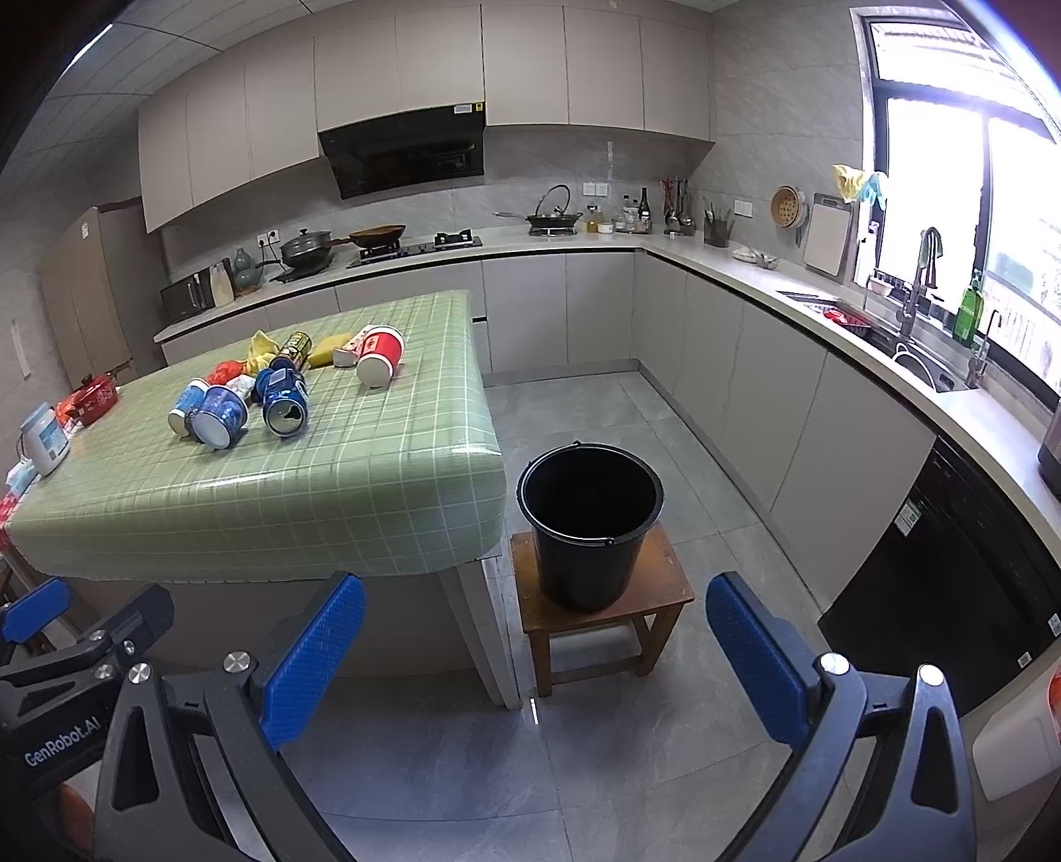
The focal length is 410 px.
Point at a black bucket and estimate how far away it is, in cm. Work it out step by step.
Pixel: (589, 524)
Endpoints: (546, 595), (611, 446)
Size in the image = √((611 − 546)² + (595 − 446)²) = 163 px
True size ≈ 30.3 cm
Depth = focal length × true size / size in the image = 410 × 30.3 / 163 = 76.2 cm
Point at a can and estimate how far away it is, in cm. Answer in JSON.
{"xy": [284, 400], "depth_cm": 42.9}
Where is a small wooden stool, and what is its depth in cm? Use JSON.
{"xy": [601, 607], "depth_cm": 72.3}
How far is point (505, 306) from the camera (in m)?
2.050
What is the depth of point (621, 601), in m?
0.742
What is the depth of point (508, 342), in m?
2.192
